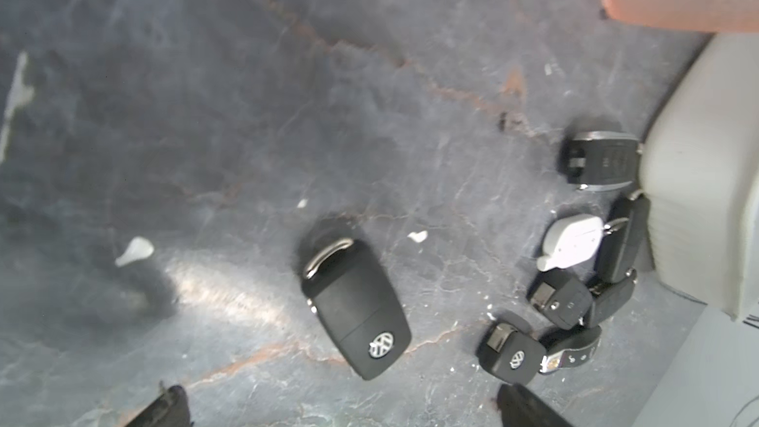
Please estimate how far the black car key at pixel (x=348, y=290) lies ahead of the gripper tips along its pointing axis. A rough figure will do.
4 centimetres

